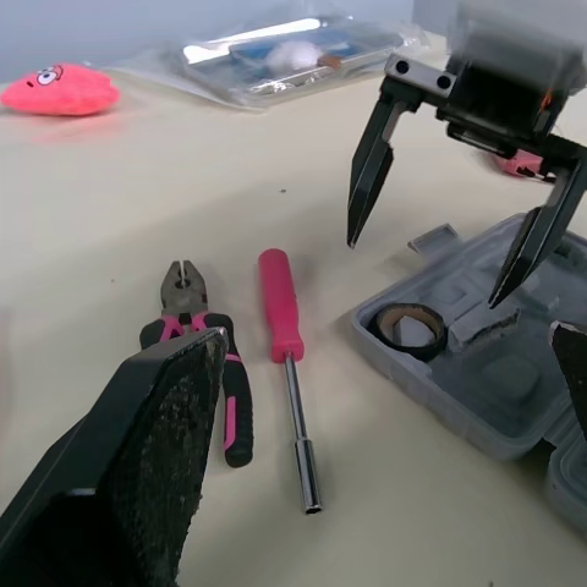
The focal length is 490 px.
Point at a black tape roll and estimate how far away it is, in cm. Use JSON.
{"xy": [389, 314], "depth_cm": 28.2}
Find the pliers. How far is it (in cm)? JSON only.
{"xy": [182, 290], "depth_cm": 28.2}
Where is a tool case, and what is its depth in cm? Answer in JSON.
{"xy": [498, 390], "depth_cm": 24.7}
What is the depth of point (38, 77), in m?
0.495
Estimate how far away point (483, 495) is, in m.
0.211
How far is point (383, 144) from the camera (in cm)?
24.5
